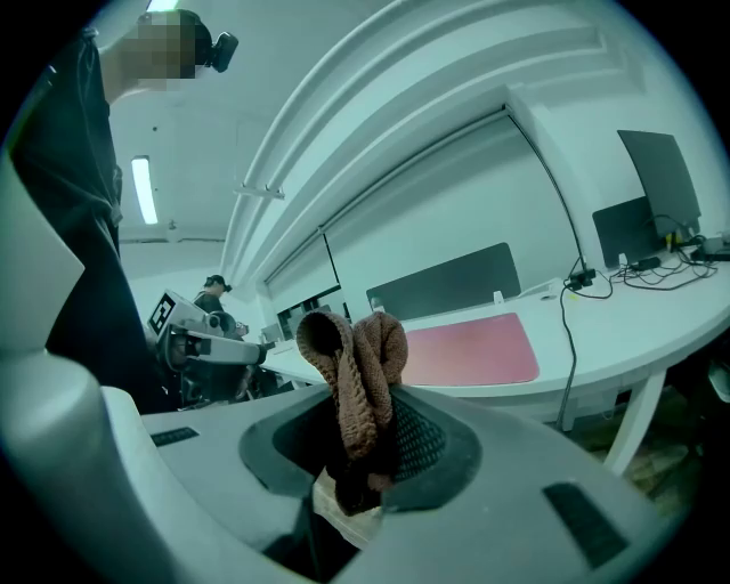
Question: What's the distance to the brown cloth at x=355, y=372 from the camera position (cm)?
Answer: 8.3 centimeters

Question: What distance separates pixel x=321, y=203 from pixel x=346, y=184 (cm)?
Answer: 29.0 centimeters

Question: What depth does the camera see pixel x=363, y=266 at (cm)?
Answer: 144.1 centimeters

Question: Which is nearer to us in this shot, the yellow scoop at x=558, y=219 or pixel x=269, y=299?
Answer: This photo doesn't show any yellow scoop.

